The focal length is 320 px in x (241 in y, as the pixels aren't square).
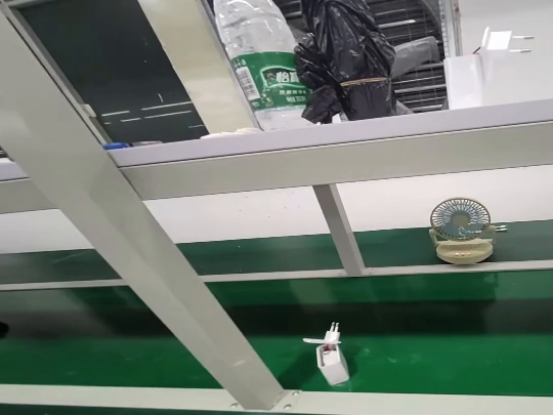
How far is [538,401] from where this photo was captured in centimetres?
28.0

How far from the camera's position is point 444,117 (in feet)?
0.70

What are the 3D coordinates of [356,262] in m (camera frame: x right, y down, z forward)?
(0.186, 0.180, 0.818)

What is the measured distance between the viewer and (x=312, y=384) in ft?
1.59

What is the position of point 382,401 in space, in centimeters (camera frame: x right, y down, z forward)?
(12.8, 35.8, 39.3)

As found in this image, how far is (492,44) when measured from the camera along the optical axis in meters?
0.25

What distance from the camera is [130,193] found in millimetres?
384

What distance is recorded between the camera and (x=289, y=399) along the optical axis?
1.525 feet

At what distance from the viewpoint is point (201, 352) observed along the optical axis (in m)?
0.43

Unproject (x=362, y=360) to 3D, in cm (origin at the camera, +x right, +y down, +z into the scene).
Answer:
(12.3, 33.3, 49.1)

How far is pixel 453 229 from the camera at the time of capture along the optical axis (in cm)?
72.4

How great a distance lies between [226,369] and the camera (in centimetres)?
43.9
